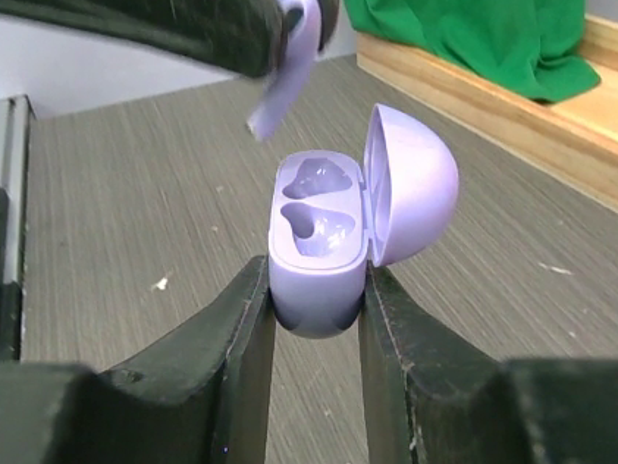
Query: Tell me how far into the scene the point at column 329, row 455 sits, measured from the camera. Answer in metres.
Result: 0.324
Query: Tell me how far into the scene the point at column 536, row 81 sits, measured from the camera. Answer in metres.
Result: 0.615
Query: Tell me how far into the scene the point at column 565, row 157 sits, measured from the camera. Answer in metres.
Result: 0.482
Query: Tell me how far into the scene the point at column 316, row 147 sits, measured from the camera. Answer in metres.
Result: 0.568
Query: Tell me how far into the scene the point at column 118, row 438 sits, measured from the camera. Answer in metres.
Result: 0.048
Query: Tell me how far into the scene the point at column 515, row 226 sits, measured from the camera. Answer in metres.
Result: 0.458
